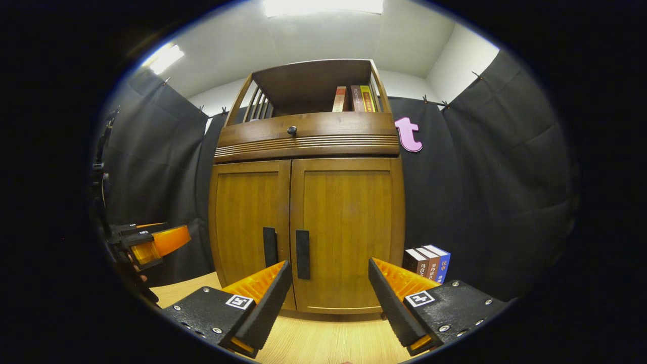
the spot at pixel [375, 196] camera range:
0.38 metres.
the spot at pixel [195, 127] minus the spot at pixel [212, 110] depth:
-0.54 metres.
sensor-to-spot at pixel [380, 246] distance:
0.36 metres.
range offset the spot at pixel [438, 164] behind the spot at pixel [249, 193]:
0.43 metres.
